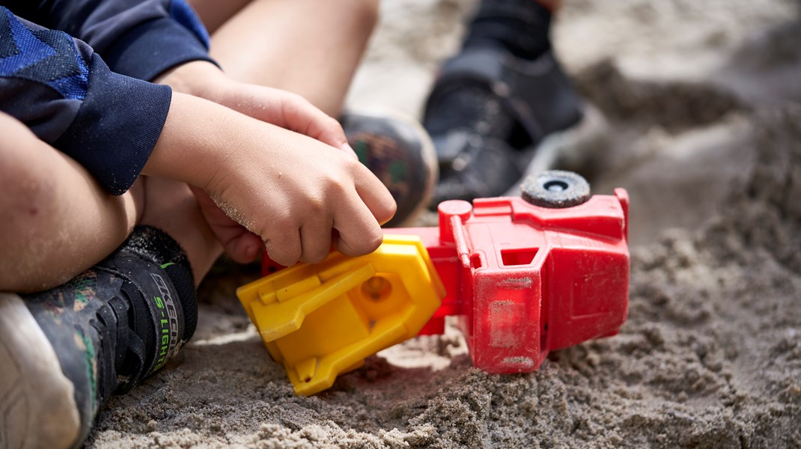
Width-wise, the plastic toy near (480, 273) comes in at 8 centimetres.
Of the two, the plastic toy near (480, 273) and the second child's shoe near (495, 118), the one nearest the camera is the plastic toy.
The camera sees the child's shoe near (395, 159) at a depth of 71 centimetres.
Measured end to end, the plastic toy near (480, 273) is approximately 18 centimetres.
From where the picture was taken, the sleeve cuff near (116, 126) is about 53 centimetres away.
